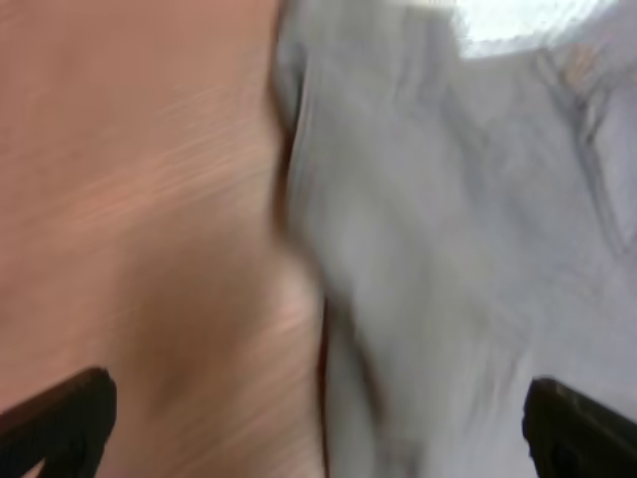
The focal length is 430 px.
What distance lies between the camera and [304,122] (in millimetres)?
250

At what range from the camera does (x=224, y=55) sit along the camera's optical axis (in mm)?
247

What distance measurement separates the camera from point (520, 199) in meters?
0.259

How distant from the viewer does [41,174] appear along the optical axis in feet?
0.780

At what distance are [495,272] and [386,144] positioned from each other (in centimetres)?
10.1

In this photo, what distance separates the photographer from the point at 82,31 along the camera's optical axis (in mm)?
242

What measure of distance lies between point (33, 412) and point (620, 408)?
0.310 meters

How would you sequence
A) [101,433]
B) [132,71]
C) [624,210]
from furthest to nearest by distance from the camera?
[624,210], [132,71], [101,433]

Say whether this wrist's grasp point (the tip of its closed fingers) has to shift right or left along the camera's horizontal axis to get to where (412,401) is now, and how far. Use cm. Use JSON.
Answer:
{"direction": "right", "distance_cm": 5.5}

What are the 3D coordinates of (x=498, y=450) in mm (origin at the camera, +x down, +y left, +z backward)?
(126, -108, -254)

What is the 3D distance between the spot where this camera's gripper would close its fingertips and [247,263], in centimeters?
15.7

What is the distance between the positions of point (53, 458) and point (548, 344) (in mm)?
261

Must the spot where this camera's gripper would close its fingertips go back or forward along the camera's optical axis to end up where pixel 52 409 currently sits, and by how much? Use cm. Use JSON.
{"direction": "back", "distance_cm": 2.1}

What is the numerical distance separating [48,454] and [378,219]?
202 millimetres

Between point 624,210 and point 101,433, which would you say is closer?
point 101,433

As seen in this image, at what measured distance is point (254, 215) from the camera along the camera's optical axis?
0.246 meters

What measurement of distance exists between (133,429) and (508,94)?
0.293 metres

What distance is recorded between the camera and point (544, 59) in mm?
262

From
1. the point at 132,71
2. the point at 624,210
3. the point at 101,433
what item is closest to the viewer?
the point at 101,433

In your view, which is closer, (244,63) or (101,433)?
(101,433)

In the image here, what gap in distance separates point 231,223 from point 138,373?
9.8 cm

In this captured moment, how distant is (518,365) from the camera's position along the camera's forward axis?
0.256 meters

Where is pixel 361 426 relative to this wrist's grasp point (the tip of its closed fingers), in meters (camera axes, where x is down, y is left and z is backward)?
(0.075, -0.025, -0.153)

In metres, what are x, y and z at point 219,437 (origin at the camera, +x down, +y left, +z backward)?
(0.112, 0.055, -0.242)

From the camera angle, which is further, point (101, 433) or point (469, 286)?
point (469, 286)

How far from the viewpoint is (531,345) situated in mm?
257

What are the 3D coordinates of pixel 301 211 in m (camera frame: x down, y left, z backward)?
(-0.016, 0.009, -0.249)
